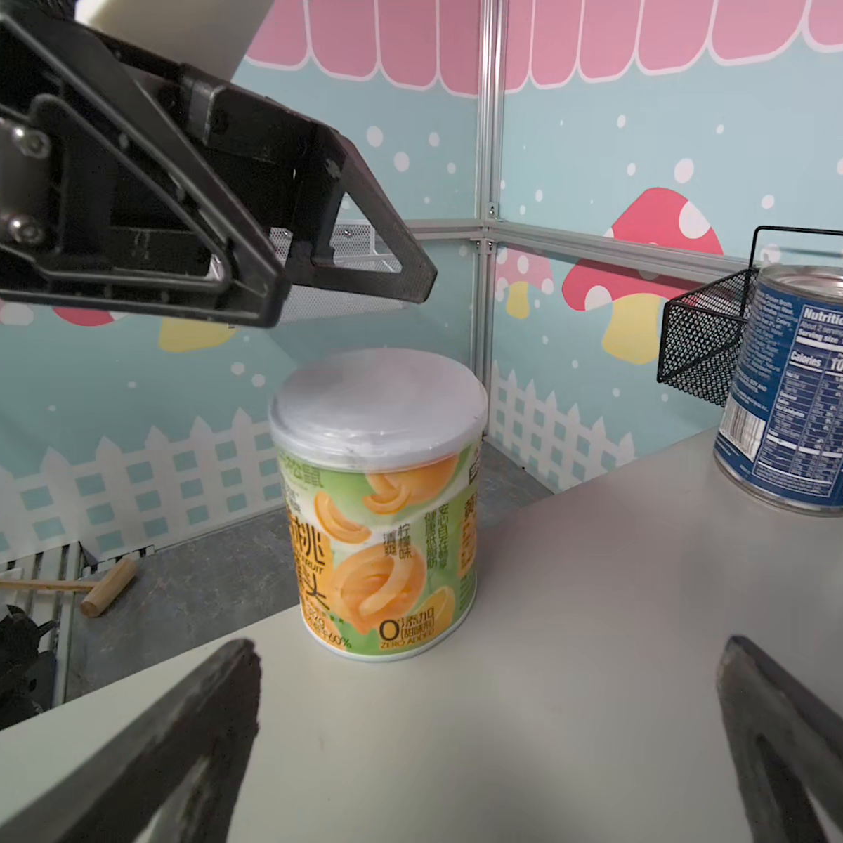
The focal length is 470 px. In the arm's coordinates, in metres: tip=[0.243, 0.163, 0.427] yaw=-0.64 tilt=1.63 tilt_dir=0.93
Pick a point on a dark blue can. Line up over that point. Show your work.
Dark blue can: at (839, 338)
Where the gripper would land: below the picture
Gap right in the picture ≈ 0.169 m
Gap up in the picture ≈ 0.148 m
Picture right, in the arm's axes = (cos(yaw), sin(yaw)) = (cos(-0.64), sin(-0.64)) = (0.802, -0.597)
Picture up, in the arm's axes = (-sin(yaw), cos(yaw)) = (0.597, 0.802)
Move = gap right × picture right + gap up × picture up = 0.169 × (0.802, -0.597) + 0.148 × (0.597, 0.802) = (0.224, 0.018) m
Goal = tip + move = (0.243, 0.163) + (0.224, 0.018) = (0.467, 0.181) m
Length of the move = √(0.224² + 0.018²) = 0.225 m
Lined up to begin with (within 0.02 m)? 0.225 ≥ 0.02, so no
